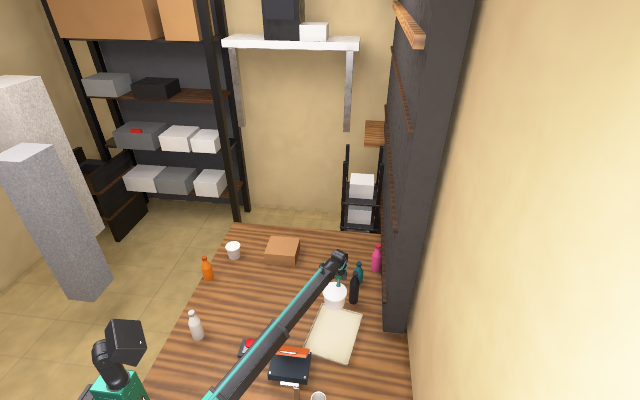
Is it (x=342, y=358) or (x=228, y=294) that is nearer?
(x=342, y=358)

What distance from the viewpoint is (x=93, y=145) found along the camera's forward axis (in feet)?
13.922

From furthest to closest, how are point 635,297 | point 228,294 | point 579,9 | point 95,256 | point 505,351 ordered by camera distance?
1. point 95,256
2. point 228,294
3. point 505,351
4. point 579,9
5. point 635,297

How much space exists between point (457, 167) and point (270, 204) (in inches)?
132.48

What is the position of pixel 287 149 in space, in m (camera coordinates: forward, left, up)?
(3.930, 0.369, 0.573)

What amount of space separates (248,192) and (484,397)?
11.988 ft

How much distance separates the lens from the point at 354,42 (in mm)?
2805

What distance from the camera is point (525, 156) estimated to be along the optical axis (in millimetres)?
717

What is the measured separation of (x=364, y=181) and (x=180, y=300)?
6.546 feet

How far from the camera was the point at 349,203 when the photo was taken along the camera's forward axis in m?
2.722

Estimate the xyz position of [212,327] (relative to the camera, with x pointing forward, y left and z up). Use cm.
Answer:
(202.2, 62.8, -74.5)

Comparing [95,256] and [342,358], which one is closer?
[342,358]

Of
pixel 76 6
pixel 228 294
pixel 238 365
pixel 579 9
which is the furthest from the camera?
pixel 76 6

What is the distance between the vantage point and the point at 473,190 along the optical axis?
1.026 m

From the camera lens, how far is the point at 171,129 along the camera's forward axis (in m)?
3.617

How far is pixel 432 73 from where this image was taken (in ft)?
3.956

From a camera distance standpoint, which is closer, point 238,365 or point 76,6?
point 238,365

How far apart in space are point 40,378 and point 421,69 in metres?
3.296

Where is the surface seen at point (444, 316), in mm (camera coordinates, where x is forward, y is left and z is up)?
(1238, -445, -417)

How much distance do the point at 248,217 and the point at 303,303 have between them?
2.877m

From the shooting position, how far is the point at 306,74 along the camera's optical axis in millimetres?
3449

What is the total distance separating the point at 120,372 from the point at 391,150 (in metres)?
1.864

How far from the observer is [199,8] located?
2.791m
